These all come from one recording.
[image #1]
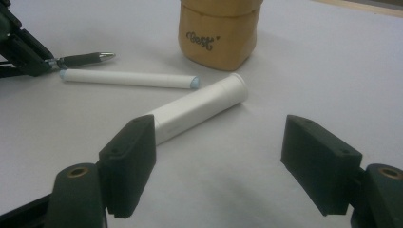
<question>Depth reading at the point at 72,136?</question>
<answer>17.0 cm.</answer>
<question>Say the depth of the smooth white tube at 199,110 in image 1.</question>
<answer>15.8 cm or so.</answer>
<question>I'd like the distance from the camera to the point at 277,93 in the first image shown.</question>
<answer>I'd estimate 19.5 cm.</answer>
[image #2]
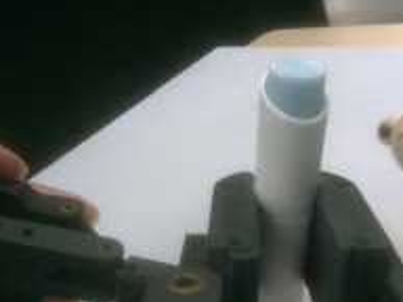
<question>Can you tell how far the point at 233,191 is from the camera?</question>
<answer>Roughly 9.5 cm.</answer>
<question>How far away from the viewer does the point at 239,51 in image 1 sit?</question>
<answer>That's 20.1 cm.</answer>
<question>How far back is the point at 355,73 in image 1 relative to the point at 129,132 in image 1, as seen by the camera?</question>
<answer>Roughly 13.2 cm.</answer>
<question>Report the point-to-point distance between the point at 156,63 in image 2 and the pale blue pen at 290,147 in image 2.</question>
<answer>Straight line: 98.6 cm.</answer>
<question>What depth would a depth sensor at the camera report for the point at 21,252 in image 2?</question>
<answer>The depth is 13.1 cm.</answer>
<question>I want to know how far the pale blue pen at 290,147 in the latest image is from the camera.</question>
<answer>It's 8.3 cm away.</answer>
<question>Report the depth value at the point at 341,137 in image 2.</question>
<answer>That's 34.1 cm.</answer>
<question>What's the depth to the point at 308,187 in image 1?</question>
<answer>Looks like 8.1 cm.</answer>
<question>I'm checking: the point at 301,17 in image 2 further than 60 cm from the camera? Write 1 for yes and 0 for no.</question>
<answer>1</answer>
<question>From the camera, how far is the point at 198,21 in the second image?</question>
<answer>I'd say 110.9 cm.</answer>
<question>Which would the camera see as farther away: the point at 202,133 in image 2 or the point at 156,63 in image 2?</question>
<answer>Probably the point at 156,63 in image 2.</answer>
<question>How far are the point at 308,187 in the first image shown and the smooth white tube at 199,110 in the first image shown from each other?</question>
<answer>The distance is about 9.4 cm.</answer>
